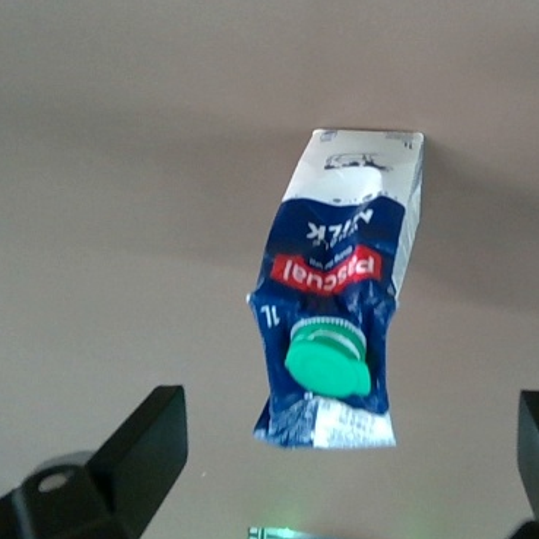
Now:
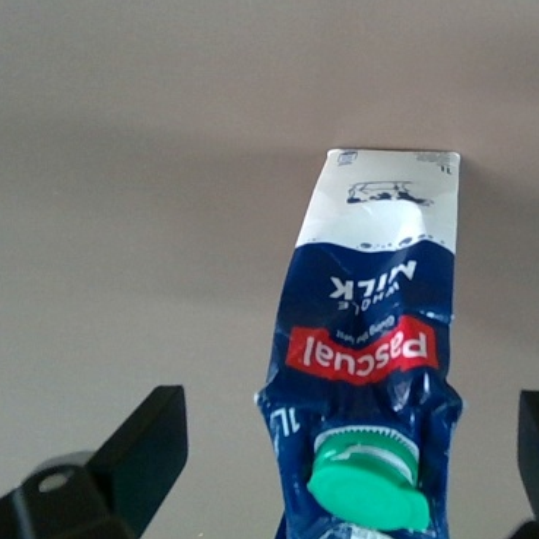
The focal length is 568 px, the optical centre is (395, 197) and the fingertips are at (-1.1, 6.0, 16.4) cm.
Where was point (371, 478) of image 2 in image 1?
[329, 353]
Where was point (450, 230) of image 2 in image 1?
[404, 190]
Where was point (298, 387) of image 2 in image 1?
[279, 292]
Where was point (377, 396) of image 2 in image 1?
[337, 302]
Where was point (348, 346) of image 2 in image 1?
[318, 270]
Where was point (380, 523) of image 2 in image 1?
[336, 390]
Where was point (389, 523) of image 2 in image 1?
[343, 390]
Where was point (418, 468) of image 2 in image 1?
[365, 352]
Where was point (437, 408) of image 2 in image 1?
[377, 306]
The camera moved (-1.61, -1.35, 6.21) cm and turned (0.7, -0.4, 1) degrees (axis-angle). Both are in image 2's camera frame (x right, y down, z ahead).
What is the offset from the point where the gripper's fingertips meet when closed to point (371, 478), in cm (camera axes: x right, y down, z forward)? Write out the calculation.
In image 1: (329, 353)
Lens distortion: small
Without the rotation = (329, 353) rotated by (-0.7, 0.4, -1) degrees = (336, 361)
Parallax in y = 361 - 478 = -117 px
Pixels from centre = 361 - 197 = 164 px
Depth = (focal length * move down - pixels from centre * move ahead) / parallax = (568 * (-1.35) - 164 * 6.21) / (-117) = (-766.8 - 1018.44) / (-117) = -1785.24 / (-117) = 15.3 cm
Right of the camera = (x - centre x) * depth / focal length = (371 - 395) * 15.3 / 568 = -0.6 cm
Down from the camera = (y - centre y) * depth / focal length = (478 - 197) * 15.3 / 568 = 7.6 cm
Offset = (right, down, depth) - fingertips = (-0.6, 7.6, 15.3) - (-1.1, 6.0, 16.4) = (0.5, 1.6, -1.1) cm
Would the fingertips close on that exact spot? maybe
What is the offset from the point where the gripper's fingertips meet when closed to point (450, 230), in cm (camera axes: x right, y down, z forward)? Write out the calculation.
In image 1: (404, 190)
Lens distortion: small
Without the rotation = (404, 190) rotated by (-0.7, 0.4, -1) degrees = (408, 197)
Parallax in x = 408 - 450 = -42 px
Pixels from centre = 408 - 395 = 13 px
Depth = (focal length * move right - pixels from centre * move ahead) / parallax = (568 * (-1.61) - 13 * 6.21) / (-42) = (-914.48 - 80.73) / (-42) = -995.21 / (-42) = 23.7 cm
Right of the camera = (x - centre x) * depth / focal length = (450 - 395) * 23.7 / 568 = 2.3 cm
Down from the camera = (y - centre y) * depth / focal length = (230 - 197) * 23.7 / 568 = 1.4 cm
Offset = (right, down, depth) - fingertips = (2.3, 1.4, 23.7) - (-1.1, 6.0, 16.4) = (3.4, -4.6, 7.3) cm
Would the fingertips close on that exact spot? no
